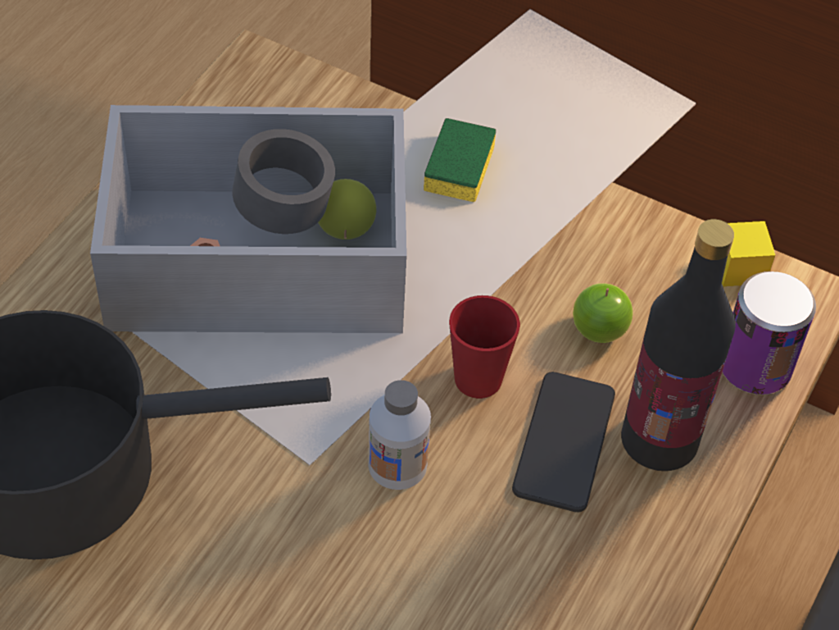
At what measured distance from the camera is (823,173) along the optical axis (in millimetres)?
2059

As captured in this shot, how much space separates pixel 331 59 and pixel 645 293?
1257mm

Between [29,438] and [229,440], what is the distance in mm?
189

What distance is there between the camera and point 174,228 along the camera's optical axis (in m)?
1.709

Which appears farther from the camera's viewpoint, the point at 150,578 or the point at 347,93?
the point at 347,93

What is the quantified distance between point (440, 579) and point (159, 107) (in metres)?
0.567

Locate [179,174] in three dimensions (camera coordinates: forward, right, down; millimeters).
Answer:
(1722, -255, -150)

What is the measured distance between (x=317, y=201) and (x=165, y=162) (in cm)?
20.2

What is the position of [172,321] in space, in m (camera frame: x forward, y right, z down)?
(1.613, -0.247, 0.006)

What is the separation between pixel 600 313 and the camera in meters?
1.600

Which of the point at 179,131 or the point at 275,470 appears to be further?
the point at 179,131

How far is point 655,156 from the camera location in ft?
7.176

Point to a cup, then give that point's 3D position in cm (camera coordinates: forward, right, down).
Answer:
(482, 331), at (158.8, 6.2, 1.7)

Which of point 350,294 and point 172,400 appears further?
point 350,294

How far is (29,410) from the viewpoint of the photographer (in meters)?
1.558

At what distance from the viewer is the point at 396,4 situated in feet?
7.330

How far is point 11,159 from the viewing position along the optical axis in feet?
8.618

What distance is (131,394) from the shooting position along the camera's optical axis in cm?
152.3
